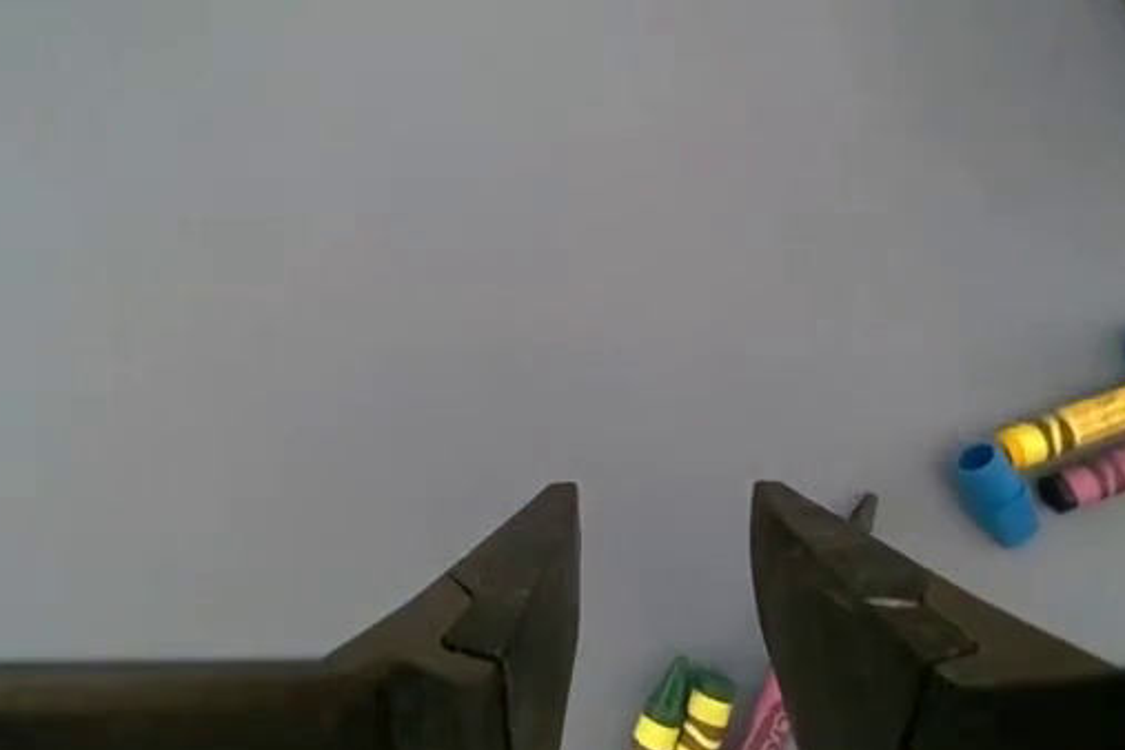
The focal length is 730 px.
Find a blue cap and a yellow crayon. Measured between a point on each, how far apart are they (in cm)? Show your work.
Blue cap: pixel (995, 495), depth ≈ 14.5 cm
Yellow crayon: pixel (1108, 413), depth ≈ 14.9 cm
Offset across the image ≈ 3.0 cm
Depth offset = 14.9 - 14.5 = 0.4 cm
Distance = √(offset across the image² + depth offset²) = √(3.0² + 0.4²) = 3.0 cm
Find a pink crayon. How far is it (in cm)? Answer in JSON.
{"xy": [768, 733], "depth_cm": 14.7}
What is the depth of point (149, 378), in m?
0.151
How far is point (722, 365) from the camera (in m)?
0.155
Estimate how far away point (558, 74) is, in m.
0.157
